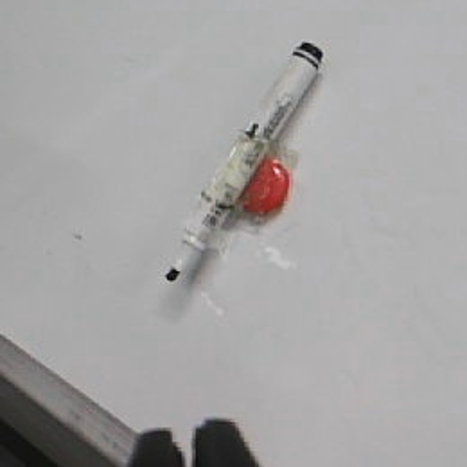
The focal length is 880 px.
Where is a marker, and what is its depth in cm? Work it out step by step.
Pixel: (220, 196)
Endpoints: (167, 279), (317, 47)
Apparent size = sqrt((317 - 167)^2 + (279 - 47)^2) = 276 px
Real size ≈ 14.0 cm
Distance from the camera = focal length * real size / apparent size = 880 * 14.0 / 276 = 44.6 cm
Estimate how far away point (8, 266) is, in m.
0.53
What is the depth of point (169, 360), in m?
0.45
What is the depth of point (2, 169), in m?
0.55
